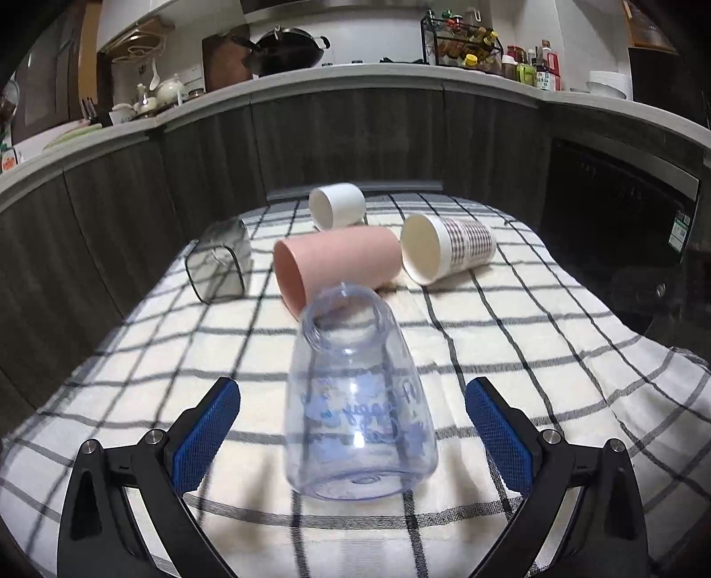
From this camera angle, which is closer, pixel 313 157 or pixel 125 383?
pixel 125 383

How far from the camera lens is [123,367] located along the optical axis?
0.192 metres

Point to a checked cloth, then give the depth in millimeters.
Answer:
[510, 337], 201 millimeters

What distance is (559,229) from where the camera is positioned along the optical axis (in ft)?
2.293

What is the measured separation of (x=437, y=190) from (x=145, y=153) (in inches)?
38.83

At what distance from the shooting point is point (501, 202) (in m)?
0.812

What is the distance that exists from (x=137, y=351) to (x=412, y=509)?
27.5cm

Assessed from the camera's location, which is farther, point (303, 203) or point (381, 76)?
point (381, 76)

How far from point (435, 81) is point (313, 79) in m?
0.352

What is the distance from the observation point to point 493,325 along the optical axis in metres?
0.215

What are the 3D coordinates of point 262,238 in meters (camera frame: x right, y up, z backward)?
(-0.136, 0.096, -0.391)

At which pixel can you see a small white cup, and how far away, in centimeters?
(337, 211), 34.6 centimeters

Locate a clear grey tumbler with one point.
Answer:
(220,266)

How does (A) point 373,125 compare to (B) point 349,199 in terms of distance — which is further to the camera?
(A) point 373,125

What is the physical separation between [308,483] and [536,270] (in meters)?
0.323

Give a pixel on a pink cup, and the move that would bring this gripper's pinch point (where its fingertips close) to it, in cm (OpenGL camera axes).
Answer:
(337, 266), offset (-1.1, 6.2, -7.9)

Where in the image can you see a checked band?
[449, 247]

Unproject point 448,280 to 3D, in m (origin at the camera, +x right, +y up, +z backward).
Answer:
(0.100, 0.022, -0.272)

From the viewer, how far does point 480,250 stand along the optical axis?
25.4 centimetres

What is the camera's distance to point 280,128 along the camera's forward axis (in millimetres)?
686

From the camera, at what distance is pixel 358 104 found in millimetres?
642

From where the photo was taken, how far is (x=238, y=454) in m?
0.138
